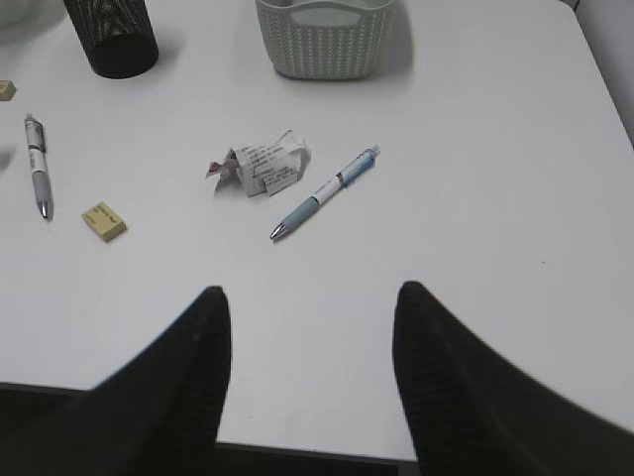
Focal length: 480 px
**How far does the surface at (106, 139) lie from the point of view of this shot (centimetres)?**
47.9 centimetres.

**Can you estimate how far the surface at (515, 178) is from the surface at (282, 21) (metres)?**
0.267 metres.

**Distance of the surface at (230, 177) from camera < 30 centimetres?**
No.

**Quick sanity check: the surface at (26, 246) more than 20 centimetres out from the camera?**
Yes.

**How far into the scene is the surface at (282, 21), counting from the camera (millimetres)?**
476 millimetres.

